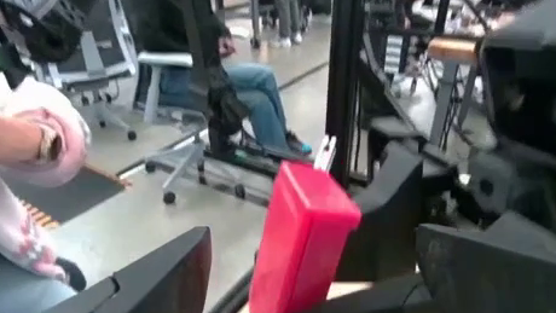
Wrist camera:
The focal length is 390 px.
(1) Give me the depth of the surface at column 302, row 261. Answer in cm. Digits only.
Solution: 11.2
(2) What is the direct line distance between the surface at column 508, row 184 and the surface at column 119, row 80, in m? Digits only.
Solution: 3.181
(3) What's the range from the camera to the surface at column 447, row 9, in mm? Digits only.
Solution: 1806
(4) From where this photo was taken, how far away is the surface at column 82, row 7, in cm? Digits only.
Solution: 70.5
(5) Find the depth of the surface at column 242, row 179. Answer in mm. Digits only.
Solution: 2326
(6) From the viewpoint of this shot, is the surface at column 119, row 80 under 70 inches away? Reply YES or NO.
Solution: NO
